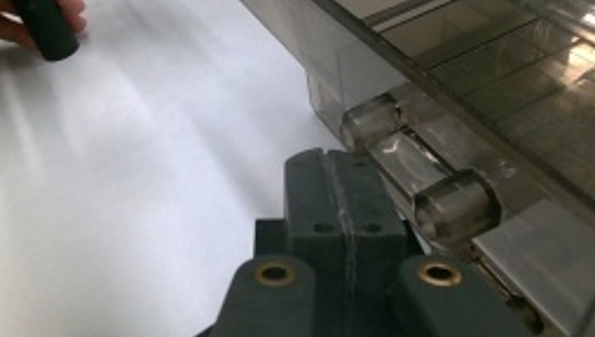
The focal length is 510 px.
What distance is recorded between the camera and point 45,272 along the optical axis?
20.2cm

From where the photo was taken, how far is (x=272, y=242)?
3.39 inches

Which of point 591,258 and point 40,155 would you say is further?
point 40,155

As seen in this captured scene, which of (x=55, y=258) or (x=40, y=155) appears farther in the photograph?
(x=40, y=155)

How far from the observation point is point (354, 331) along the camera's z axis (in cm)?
7.8

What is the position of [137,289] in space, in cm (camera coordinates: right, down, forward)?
(-6.0, 4.5, 19.0)

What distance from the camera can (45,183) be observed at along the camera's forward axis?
0.239 meters

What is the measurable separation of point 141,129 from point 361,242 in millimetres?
200

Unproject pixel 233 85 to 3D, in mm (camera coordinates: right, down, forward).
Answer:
(-34, -44, 266)

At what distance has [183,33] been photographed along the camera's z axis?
0.311 meters

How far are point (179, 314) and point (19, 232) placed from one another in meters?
0.093

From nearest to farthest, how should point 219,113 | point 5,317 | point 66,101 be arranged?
point 5,317
point 219,113
point 66,101

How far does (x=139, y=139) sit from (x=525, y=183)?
0.210 metres

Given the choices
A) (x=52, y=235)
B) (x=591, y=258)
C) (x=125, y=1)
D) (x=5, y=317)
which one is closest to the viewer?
(x=591, y=258)

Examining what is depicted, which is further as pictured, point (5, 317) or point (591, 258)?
point (5, 317)

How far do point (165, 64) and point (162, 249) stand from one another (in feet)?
0.431

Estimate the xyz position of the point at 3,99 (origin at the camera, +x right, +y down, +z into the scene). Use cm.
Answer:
(-17.5, -4.1, 29.5)

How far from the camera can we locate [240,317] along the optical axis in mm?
63

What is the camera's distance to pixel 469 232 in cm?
8.4

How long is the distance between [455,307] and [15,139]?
269mm

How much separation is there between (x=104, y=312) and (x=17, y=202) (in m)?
0.085

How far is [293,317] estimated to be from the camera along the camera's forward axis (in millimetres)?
62

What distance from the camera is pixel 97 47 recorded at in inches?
12.50
